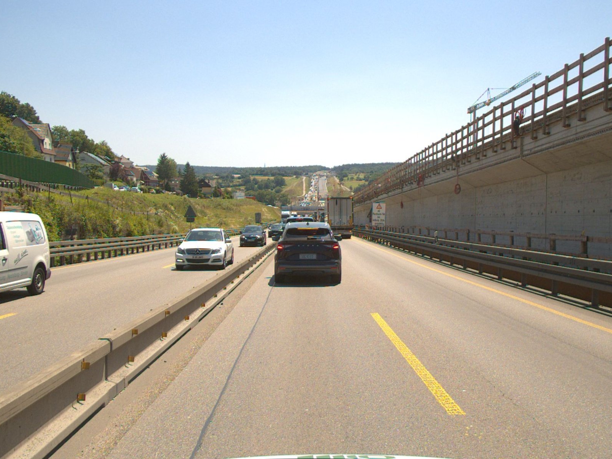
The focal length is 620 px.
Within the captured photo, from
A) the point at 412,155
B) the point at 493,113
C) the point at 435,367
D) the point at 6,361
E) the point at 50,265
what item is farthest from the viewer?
the point at 412,155

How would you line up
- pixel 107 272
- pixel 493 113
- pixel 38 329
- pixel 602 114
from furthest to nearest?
1. pixel 493 113
2. pixel 107 272
3. pixel 602 114
4. pixel 38 329

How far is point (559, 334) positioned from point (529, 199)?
17.8 meters

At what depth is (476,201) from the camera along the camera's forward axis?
110 ft

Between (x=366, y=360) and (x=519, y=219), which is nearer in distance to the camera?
(x=366, y=360)

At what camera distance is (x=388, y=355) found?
23.8ft

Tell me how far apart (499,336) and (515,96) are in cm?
1740

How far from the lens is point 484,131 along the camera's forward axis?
28.0m

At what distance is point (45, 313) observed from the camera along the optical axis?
444 inches

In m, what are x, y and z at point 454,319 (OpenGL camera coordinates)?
(2.45, -1.41, -10.16)

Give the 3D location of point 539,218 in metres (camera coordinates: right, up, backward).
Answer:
(9.23, 0.40, -24.32)

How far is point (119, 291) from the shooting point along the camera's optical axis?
1481cm

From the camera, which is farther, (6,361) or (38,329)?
(38,329)

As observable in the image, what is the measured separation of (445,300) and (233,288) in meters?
5.00

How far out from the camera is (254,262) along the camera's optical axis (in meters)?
22.5

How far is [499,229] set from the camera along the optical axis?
81.3 feet

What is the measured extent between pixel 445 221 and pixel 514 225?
13.8m

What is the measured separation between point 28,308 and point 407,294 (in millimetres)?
7764

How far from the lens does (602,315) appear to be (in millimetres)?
10804

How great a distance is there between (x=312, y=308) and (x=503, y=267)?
30.3 ft

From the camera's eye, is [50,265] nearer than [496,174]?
Yes

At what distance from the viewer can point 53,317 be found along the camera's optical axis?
1067cm

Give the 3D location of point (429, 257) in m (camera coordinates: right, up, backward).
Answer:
(5.62, -1.20, -28.02)
